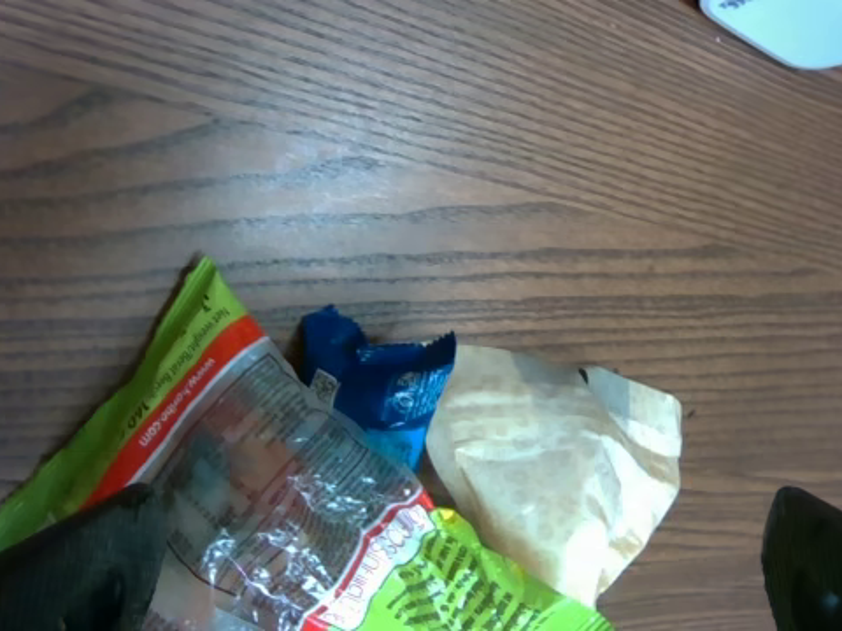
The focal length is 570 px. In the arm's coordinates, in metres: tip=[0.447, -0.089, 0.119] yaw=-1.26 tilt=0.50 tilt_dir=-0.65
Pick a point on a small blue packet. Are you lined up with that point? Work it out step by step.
Small blue packet: pixel (378, 379)
Going straight down, the gripper lands at: (324, 369)
Error right in the picture ≈ 0.014 m
Error up in the picture ≈ -0.002 m
Picture right, in the arm's axes = (cos(yaw), sin(yaw)) = (cos(-1.26), sin(-1.26)) = (0.306, -0.952)
Picture up, in the arm's axes = (-sin(yaw), cos(yaw)) = (0.952, 0.306)
Move = error right × picture right + error up × picture up = 0.014 × (0.306, -0.952) + (-0.002) × (0.952, 0.306) = (0.002, -0.014) m
Target = tip + move = (0.447, -0.089) + (0.002, -0.014) = (0.449, -0.103) m
Distance to move = √(0.002² + (-0.014)²) = 0.014 m
Lined up (within 0.02 m)? 0.014 < 0.02, so yes
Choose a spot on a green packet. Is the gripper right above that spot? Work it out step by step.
Green packet: pixel (316, 545)
Going straight down, the gripper lands at: (324, 369)
Error right in the picture ≈ -0.010 m
Error up in the picture ≈ -0.043 m
Picture right, in the arm's axes = (cos(yaw), sin(yaw)) = (cos(-1.26), sin(-1.26)) = (0.306, -0.952)
Picture up, in the arm's axes = (-sin(yaw), cos(yaw)) = (0.952, 0.306)
Move = error right × picture right + error up × picture up = -0.010 × (0.306, -0.952) + (-0.043) × (0.952, 0.306) = (-0.044, -0.004) m
Target = tip + move = (0.447, -0.089) + (-0.044, -0.004) = (0.403, -0.093) m
Distance to move = √((-0.044)² + (-0.004)²) = 0.044 m
Lined up (within 0.02 m)? 0.044 ≥ 0.02, so no
